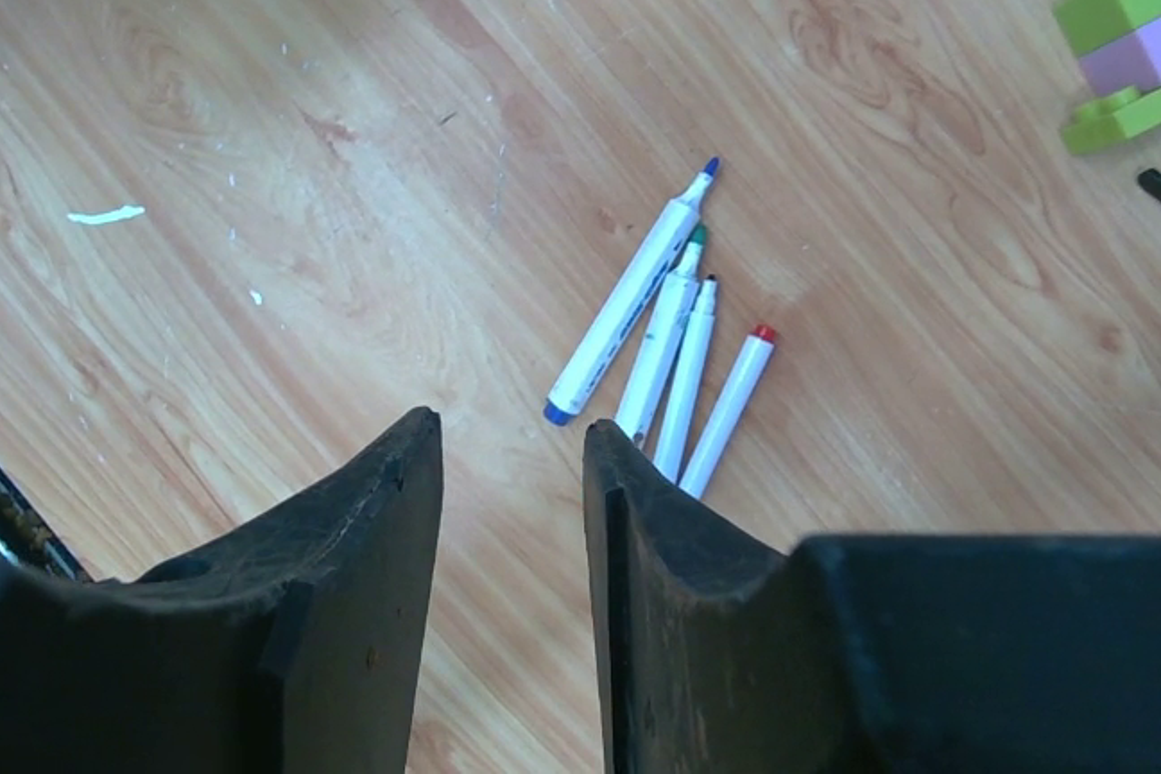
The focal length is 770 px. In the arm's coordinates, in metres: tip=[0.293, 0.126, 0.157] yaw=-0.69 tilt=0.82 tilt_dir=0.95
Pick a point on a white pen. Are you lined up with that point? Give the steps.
White pen: pixel (635, 289)
Spot straight below the gripper: (557, 365)
Offset right in the picture ≈ 0.029 m
Offset up in the picture ≈ 0.028 m
Picture right, in the arm's axes = (cos(yaw), sin(yaw)) = (cos(-0.69), sin(-0.69)) = (0.771, -0.637)
Picture up, in the arm's axes = (-sin(yaw), cos(yaw)) = (0.637, 0.771)
Move = offset right × picture right + offset up × picture up = 0.029 × (0.771, -0.637) + 0.028 × (0.637, 0.771) = (0.040, 0.003) m
New position = tip + move = (0.293, 0.126) + (0.040, 0.003) = (0.333, 0.129) m
Length of the move = √(0.040² + 0.003²) = 0.040 m
Lined up (within 0.02 m)? 0.040 ≥ 0.02, so no
